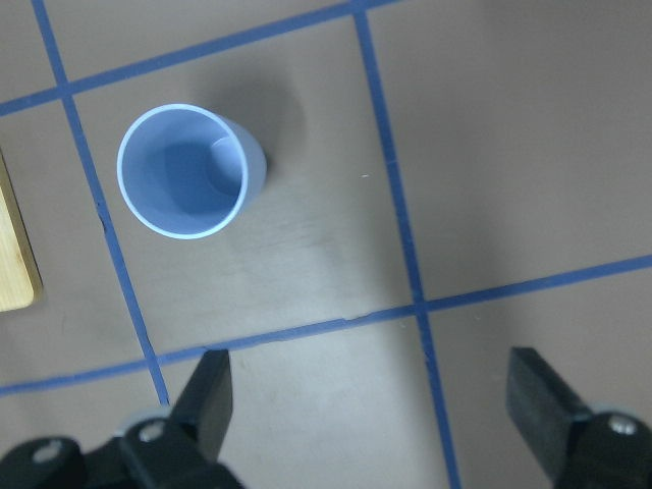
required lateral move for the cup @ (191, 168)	left
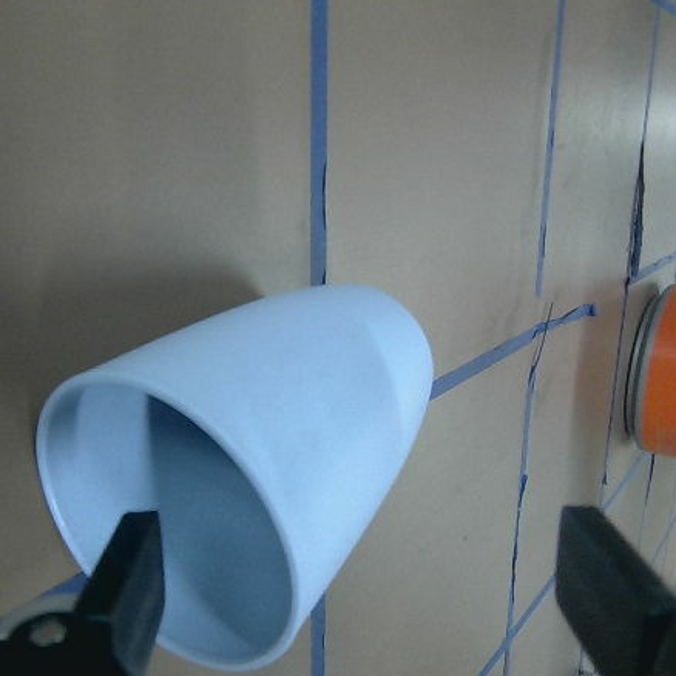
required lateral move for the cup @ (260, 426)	left
